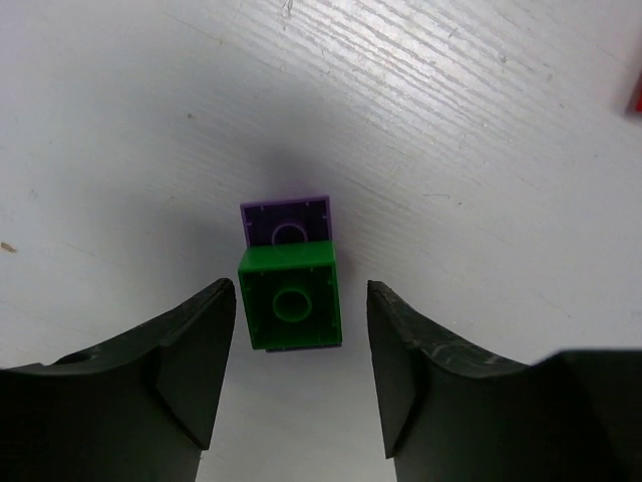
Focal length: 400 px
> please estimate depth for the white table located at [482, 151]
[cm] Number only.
15.3
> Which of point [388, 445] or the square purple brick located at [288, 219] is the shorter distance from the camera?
point [388, 445]
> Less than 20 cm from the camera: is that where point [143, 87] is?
yes
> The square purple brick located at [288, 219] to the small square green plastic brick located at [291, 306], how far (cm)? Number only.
3.1
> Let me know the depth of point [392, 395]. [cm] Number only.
10.0
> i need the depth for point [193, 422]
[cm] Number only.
10.1
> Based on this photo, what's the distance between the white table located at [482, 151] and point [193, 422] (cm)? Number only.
13.8
